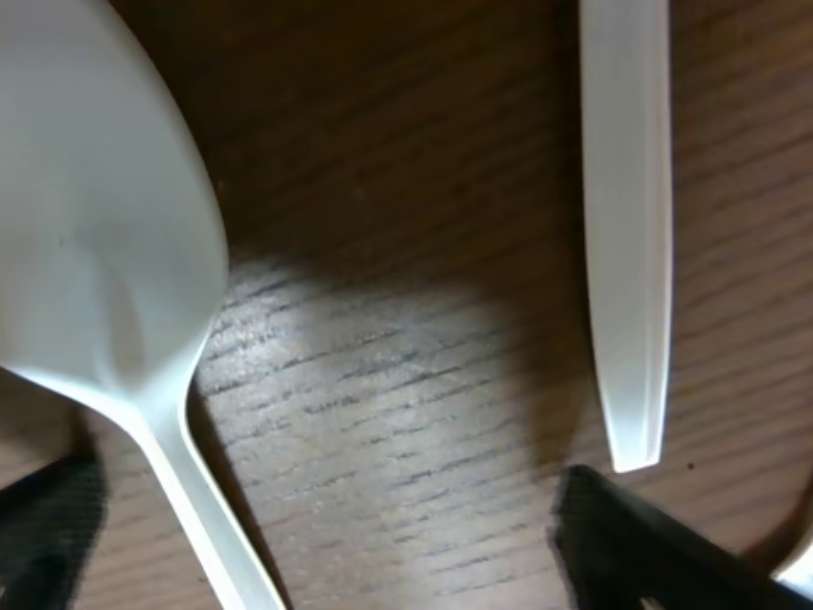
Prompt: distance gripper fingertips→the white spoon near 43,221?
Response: 6.3 centimeters

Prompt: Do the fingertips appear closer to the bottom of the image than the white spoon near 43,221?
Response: yes

